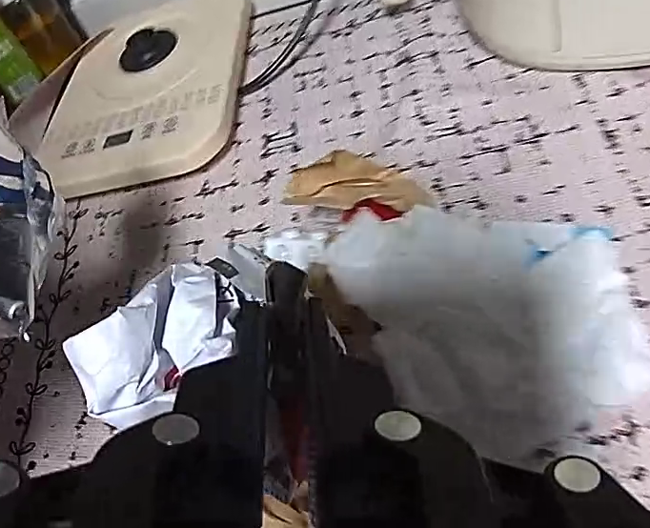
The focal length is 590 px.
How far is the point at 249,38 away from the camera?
1.581 feet

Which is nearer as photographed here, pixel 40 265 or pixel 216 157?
pixel 40 265

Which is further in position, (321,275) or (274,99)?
(274,99)

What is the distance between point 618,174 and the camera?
304 millimetres

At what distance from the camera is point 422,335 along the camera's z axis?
24.6 cm

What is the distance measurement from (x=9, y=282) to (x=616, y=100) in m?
0.354

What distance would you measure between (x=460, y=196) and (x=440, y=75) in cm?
10.7

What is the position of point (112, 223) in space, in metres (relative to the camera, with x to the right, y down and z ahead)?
(-0.151, -0.026, 0.400)

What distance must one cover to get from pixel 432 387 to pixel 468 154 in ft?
0.543

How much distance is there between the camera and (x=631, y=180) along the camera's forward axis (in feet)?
0.986

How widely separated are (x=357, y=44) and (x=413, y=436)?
1.325ft

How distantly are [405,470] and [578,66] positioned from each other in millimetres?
338

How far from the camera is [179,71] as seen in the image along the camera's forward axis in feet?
1.423

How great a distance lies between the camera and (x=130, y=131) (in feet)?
1.346

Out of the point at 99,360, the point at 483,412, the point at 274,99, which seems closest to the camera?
the point at 99,360

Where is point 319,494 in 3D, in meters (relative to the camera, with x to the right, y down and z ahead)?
(0.000, 0.032, 0.077)

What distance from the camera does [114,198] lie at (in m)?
0.414

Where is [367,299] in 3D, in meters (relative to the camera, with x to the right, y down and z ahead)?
(0.019, 0.016, 0.260)

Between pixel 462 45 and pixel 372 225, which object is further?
pixel 462 45

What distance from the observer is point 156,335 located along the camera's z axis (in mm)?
139

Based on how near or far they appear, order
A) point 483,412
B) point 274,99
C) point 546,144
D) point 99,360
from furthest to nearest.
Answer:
point 274,99 > point 546,144 > point 483,412 > point 99,360

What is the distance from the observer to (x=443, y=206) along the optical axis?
0.330 meters
